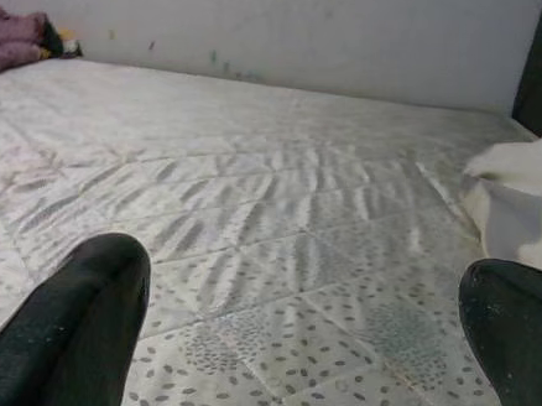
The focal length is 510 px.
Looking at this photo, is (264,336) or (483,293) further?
(264,336)

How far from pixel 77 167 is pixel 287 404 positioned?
1.602ft

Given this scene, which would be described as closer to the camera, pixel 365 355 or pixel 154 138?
pixel 365 355

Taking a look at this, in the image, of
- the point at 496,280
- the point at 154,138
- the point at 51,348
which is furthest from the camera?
the point at 154,138

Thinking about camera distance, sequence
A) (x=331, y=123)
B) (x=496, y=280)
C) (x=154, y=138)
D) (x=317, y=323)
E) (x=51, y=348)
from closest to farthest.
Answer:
1. (x=51, y=348)
2. (x=496, y=280)
3. (x=317, y=323)
4. (x=154, y=138)
5. (x=331, y=123)

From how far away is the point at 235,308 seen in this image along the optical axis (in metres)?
0.421

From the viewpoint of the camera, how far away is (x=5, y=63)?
4.009 feet

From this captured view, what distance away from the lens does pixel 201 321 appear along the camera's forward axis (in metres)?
0.400

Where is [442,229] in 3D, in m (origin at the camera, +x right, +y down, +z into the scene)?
(0.219, 0.035, 0.640)

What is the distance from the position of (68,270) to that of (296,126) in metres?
0.959

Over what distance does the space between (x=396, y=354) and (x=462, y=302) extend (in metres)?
0.310

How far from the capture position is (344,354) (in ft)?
1.250

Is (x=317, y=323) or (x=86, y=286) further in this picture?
(x=317, y=323)

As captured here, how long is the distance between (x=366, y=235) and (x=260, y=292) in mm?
191

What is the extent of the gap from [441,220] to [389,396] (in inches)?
14.49

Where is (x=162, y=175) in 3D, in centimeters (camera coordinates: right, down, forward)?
(-14.9, -3.7, 69.8)

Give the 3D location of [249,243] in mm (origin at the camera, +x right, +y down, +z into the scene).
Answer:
(-23, 44, 537)

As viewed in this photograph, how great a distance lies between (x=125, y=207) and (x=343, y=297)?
280mm

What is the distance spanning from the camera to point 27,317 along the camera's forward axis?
6.7cm

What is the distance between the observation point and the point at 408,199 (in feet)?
2.353

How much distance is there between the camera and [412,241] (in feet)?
1.946

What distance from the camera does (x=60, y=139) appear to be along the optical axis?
31.19 inches

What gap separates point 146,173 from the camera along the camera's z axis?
0.692 m
